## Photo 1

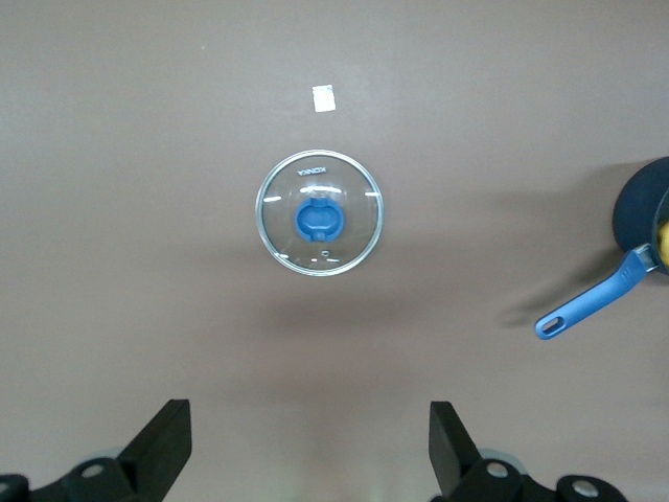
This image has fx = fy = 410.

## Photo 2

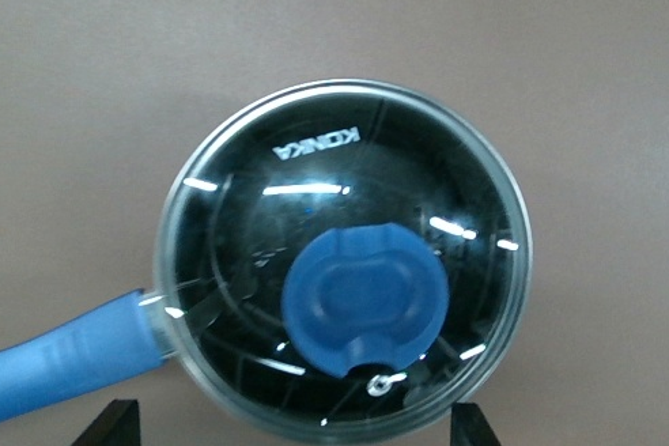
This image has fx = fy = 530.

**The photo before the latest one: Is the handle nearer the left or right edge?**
right

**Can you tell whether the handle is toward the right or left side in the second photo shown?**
left

